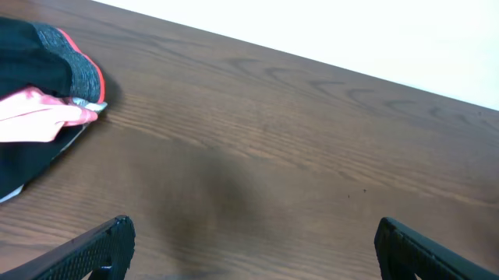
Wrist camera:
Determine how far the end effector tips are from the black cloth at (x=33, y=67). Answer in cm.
34.1
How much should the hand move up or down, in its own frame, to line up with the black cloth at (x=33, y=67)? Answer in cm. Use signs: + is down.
-2.1
